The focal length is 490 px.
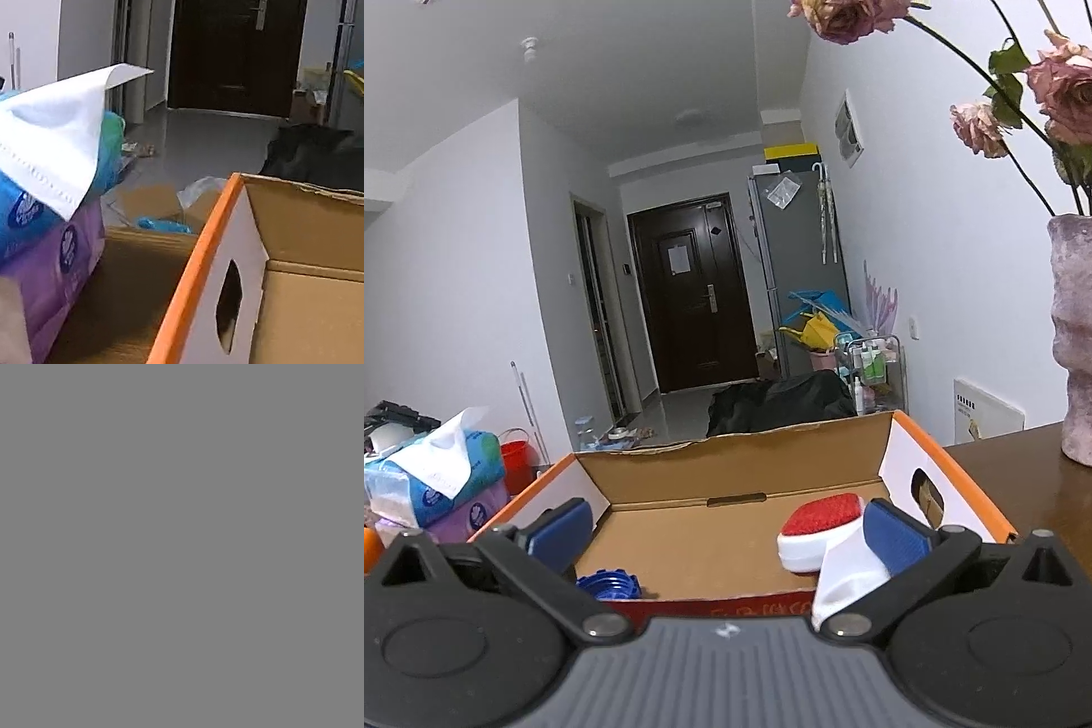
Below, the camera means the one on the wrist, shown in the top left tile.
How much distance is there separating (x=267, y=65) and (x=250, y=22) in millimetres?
437

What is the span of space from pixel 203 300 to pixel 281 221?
154 millimetres

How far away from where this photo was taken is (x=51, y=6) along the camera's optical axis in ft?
7.860

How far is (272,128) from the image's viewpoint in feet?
13.497

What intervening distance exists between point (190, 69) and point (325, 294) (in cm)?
441.2

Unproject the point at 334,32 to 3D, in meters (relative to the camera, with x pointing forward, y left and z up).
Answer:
(4.199, -1.302, 1.399)

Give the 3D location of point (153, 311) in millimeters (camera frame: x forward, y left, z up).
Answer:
(302, 19, -80)

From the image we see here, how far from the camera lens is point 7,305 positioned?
0.763ft

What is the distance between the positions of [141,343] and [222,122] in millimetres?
4021

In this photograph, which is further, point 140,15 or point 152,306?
point 140,15

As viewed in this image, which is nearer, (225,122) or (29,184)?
(29,184)

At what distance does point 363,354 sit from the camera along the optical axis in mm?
258

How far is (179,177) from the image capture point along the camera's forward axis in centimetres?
284.3

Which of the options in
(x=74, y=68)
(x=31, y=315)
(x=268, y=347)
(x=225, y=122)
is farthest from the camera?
(x=225, y=122)

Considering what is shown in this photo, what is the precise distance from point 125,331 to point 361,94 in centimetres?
249.6

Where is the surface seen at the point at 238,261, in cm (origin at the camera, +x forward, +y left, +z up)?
(27.5, -3.2, -4.5)

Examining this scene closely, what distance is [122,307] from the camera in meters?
0.307

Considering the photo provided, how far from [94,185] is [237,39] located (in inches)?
171.27

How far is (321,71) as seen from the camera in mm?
4259

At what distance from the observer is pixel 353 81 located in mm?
2492

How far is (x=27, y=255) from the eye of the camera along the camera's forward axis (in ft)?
0.794

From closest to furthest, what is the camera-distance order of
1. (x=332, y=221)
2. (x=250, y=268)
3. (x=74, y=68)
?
(x=250, y=268) < (x=332, y=221) < (x=74, y=68)

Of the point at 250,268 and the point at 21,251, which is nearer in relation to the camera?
the point at 21,251
